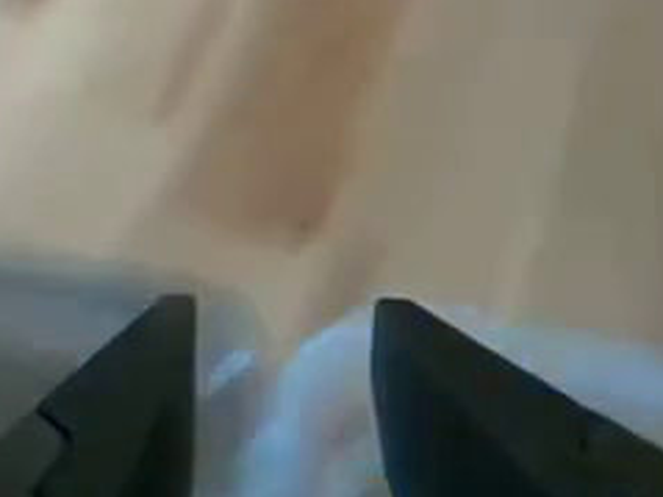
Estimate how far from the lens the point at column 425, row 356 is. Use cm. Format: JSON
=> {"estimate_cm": 9.6}
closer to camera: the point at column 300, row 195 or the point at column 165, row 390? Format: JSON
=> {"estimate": "point at column 165, row 390"}
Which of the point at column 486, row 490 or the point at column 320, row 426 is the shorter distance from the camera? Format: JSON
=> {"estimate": "point at column 486, row 490"}
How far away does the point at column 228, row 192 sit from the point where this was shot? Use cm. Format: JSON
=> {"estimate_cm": 21.6}
